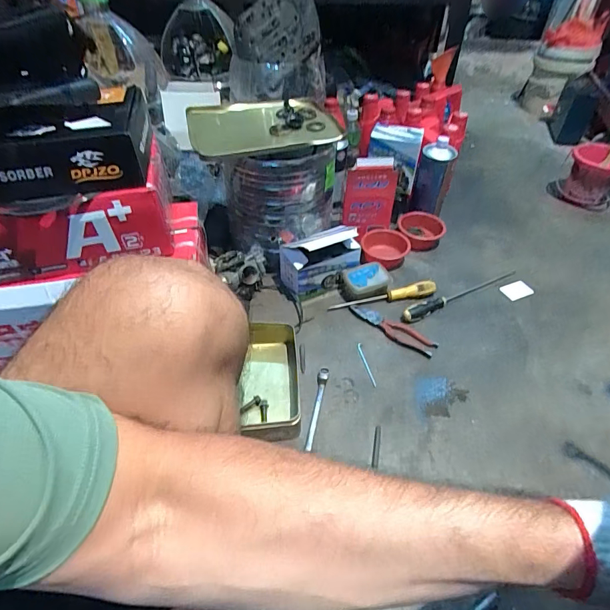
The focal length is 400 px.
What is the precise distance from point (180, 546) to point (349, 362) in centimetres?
60.5

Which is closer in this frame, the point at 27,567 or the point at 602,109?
the point at 27,567

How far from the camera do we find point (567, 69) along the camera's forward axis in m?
1.639

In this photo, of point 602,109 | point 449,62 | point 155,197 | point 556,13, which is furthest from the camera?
point 556,13

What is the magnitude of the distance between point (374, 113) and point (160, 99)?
2.120ft

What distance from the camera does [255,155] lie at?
790mm

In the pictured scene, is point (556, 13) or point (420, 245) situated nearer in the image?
point (420, 245)

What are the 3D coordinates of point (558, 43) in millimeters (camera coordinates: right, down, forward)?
(1078, -1112, 1690)

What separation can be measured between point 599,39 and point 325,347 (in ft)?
6.275

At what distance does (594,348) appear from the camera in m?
0.838

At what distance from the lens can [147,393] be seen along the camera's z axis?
0.239 meters

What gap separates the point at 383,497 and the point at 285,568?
0.063 meters

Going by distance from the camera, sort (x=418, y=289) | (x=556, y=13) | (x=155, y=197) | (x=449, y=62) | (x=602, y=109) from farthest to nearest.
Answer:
(x=556, y=13)
(x=602, y=109)
(x=449, y=62)
(x=418, y=289)
(x=155, y=197)

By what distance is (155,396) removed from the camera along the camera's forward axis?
24.1 centimetres

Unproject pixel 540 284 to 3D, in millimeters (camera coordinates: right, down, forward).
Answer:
(581, -50, 982)

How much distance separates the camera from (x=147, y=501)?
21.1 centimetres

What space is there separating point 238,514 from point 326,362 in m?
0.582

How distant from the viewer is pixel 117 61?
1250 mm

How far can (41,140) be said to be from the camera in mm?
553

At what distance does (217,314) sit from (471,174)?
135.7 centimetres

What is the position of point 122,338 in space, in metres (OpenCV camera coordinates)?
(-0.106, 0.019, 0.231)

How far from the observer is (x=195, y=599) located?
0.687 feet

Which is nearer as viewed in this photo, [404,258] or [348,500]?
[348,500]
